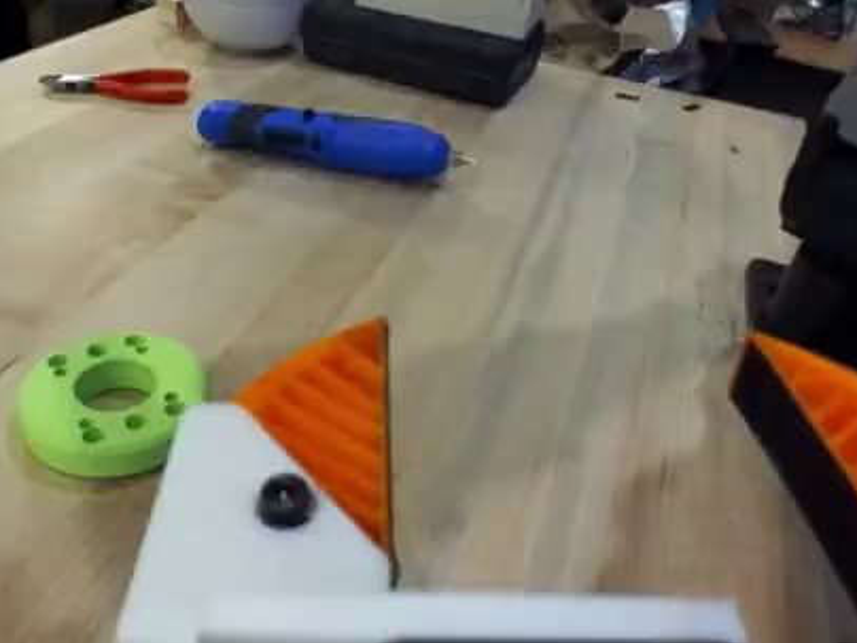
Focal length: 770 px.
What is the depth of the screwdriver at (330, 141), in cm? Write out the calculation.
Physical size ≈ 23.4 cm
Opposite edges: (197, 123), (470, 160)
Apparent size = √((470 − 197)² + (160 − 123)²) = 275 px
Depth = focal length × physical size / apparent size = 770 × 23.4 / 275 = 65.5 cm
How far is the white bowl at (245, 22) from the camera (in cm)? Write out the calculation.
Physical size ≈ 12.4 cm
Opposite edges: (185, 4), (306, 4)
Apparent size = 306 − 185 = 121 px
Depth = focal length × physical size / apparent size = 770 × 12.4 / 121 = 78.9 cm
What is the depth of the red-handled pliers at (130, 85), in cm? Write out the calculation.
Physical size ≈ 11.8 cm
Opposite edges: (45, 85), (179, 85)
Apparent size = 179 − 45 = 134 px
Depth = focal length × physical size / apparent size = 770 × 11.8 / 134 = 67.8 cm
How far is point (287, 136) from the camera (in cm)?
61.8
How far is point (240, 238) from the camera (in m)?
0.533
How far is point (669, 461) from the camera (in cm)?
40.3
